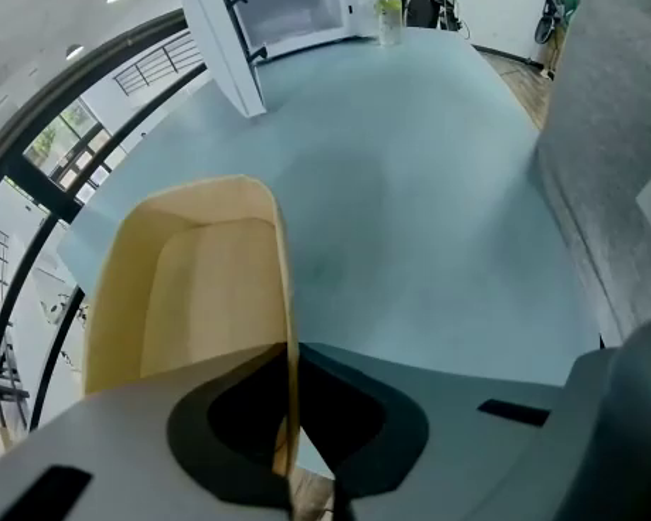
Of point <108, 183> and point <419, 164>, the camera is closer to point <419, 164>.
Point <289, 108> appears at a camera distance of twenty-nine centimetres.
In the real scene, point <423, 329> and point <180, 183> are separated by thirty-three centimetres, point to point.
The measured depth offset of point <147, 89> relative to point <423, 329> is three hundred nineteen centimetres.
